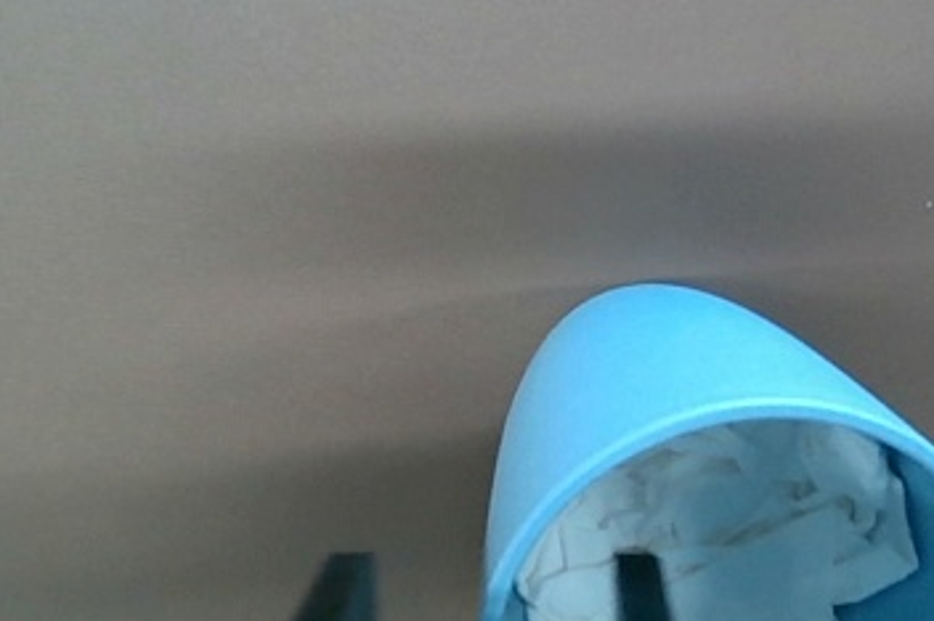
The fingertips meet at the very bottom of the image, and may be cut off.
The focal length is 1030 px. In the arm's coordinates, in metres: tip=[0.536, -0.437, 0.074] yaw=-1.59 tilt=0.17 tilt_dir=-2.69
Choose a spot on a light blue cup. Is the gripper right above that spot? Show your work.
Light blue cup: at (648, 364)
Where the gripper would land: (490, 612)
Error right in the image ≈ 0.028 m
Error up in the image ≈ 0.034 m
Image right, in the arm's axes = (cos(yaw), sin(yaw)) = (cos(-1.59), sin(-1.59)) = (-0.019, -1.000)
Image up, in the arm's axes = (-sin(yaw), cos(yaw)) = (1.000, -0.019)
Move = error right × image right + error up × image up = 0.028 × (-0.019, -1.000) + 0.034 × (1.000, -0.019) = (0.033, -0.029) m
Goal = tip + move = (0.536, -0.437) + (0.033, -0.029) = (0.569, -0.466) m
Distance to move = √(0.033² + (-0.029)²) = 0.044 m
Lined up (within 0.02 m)? 0.044 ≥ 0.02, so no
